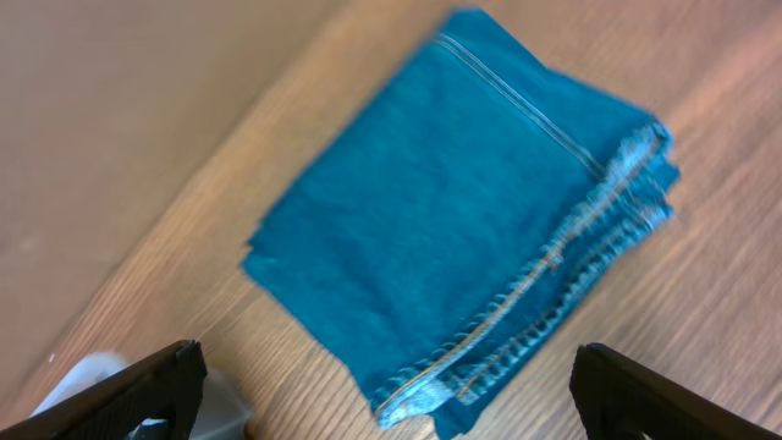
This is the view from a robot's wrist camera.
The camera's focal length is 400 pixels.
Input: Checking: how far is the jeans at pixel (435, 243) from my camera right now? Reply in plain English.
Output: In camera coordinates, the jeans at pixel (435, 243) has a depth of 327 mm.
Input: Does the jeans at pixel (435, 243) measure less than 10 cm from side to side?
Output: Nope.
